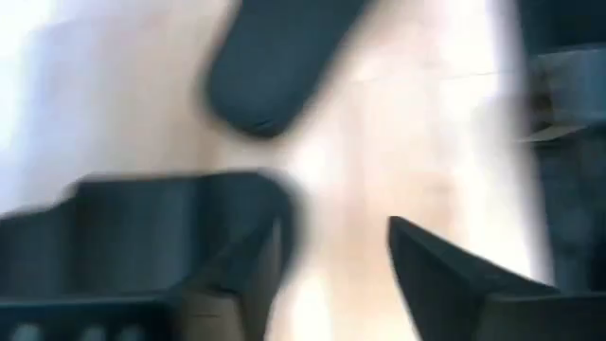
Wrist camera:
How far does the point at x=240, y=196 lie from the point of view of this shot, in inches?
8.2 inches

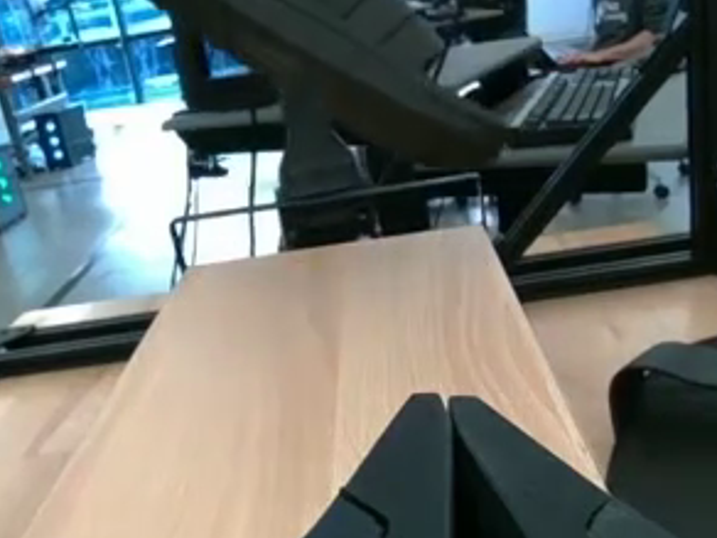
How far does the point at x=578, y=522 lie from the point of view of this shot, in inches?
2.7 inches

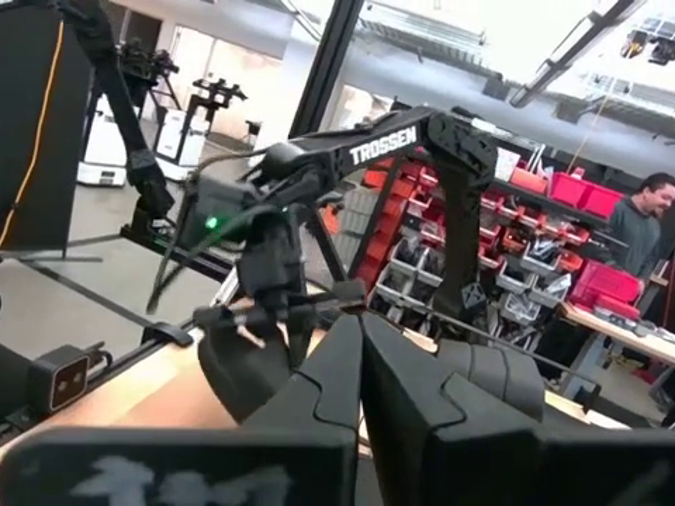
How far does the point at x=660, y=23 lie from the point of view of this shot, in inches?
110.9 inches

